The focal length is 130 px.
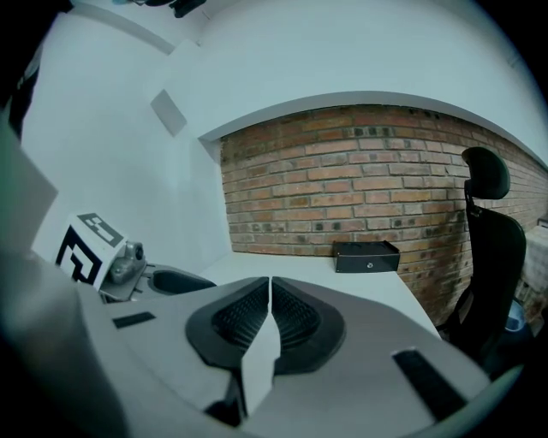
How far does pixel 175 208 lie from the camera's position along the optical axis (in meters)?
0.483

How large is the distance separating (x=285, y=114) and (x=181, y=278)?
65.8 cm

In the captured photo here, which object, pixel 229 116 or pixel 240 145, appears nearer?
pixel 229 116

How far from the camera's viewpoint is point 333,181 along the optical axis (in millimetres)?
518

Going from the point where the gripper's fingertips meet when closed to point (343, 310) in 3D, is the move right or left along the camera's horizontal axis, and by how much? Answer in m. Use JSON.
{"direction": "right", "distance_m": 0.042}

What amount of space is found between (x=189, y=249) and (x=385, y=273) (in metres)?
0.795

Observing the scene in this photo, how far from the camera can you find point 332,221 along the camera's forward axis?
0.541 meters

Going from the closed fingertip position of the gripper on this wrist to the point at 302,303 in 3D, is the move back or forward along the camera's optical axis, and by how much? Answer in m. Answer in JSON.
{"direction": "back", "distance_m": 0.043}

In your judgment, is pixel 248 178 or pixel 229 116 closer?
pixel 229 116

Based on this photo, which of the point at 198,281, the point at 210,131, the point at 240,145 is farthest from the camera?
the point at 240,145

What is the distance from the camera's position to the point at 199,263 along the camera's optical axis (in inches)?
21.60

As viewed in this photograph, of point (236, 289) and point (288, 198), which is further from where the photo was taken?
point (288, 198)

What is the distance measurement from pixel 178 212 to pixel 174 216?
0.024 m

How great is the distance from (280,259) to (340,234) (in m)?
0.300

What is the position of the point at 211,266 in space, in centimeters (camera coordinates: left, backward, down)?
(31.0, -58.3, 25.1)

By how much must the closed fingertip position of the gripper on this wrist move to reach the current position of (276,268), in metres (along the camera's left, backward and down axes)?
(-0.018, -0.423, 0.170)

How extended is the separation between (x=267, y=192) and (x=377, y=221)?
518 mm

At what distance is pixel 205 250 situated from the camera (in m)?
0.587

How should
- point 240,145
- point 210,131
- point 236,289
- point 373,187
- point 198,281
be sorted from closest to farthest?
point 236,289, point 198,281, point 373,187, point 210,131, point 240,145

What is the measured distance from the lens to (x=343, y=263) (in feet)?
1.368

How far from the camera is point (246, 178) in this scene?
25.79 inches

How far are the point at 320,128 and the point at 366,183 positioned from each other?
31.4 cm

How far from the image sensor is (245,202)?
67.5cm

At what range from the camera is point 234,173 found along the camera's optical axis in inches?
26.60

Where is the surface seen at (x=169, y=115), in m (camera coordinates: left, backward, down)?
(0.524, -0.442, -0.507)

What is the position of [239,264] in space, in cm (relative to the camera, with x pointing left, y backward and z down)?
(16.4, -59.0, 23.5)

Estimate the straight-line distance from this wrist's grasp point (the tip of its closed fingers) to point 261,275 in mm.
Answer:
427
